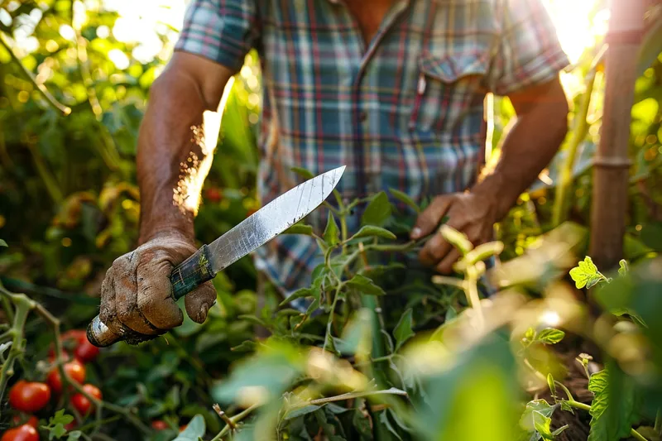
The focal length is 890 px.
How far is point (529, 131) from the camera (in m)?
1.553
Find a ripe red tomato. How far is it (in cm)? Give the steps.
Location: (29, 395)
Opposite edges: (9, 398), (50, 394)
Apparent span = sqrt((50 - 9)^2 + (398 - 394)^2) = 41 px
True span ≈ 5.2 cm
Depth = focal length * true span / apparent span = 890 * 5.2 / 41 = 112.9 cm
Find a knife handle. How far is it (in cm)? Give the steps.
Location: (179, 290)
Opposite edges: (90, 341), (209, 261)
Apparent span = sqrt((209 - 90)^2 + (341 - 261)^2) = 143 px
True span ≈ 15.6 cm
Depth = focal length * true span / apparent span = 890 * 15.6 / 143 = 97.1 cm
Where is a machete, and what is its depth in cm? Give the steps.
Location: (238, 242)
Opposite edges: (92, 342), (342, 170)
Apparent span = sqrt((342 - 92)^2 + (342 - 170)^2) = 303 px
True span ≈ 31.1 cm
Depth = focal length * true span / apparent span = 890 * 31.1 / 303 = 91.3 cm
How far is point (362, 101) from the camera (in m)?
1.473
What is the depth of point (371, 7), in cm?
146.0
